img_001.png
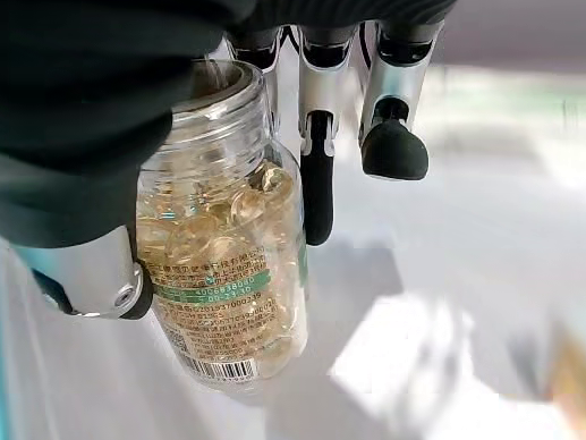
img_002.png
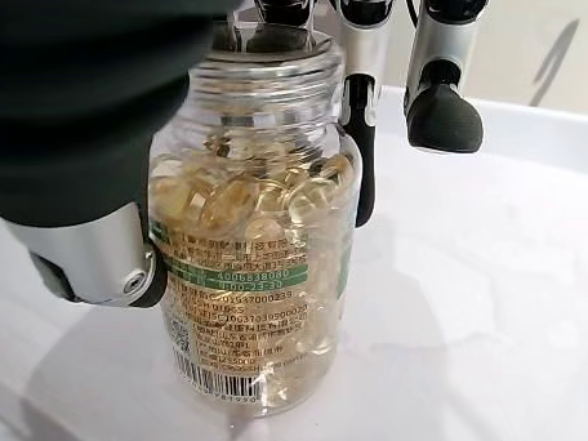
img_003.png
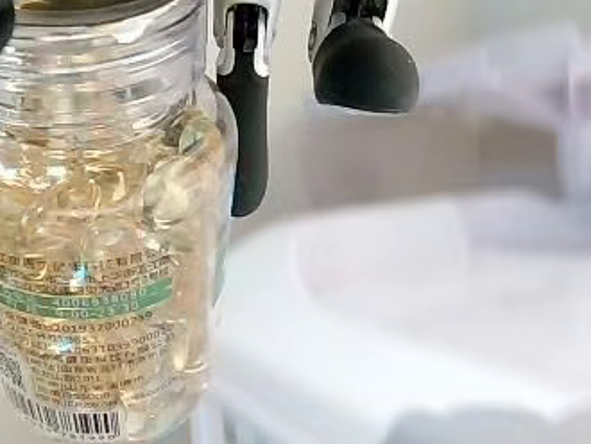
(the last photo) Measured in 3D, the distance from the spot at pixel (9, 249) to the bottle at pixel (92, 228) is 1.3 centimeters.
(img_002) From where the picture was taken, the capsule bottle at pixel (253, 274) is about 8.9 centimeters away.
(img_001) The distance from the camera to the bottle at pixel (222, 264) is 8.5 centimeters.
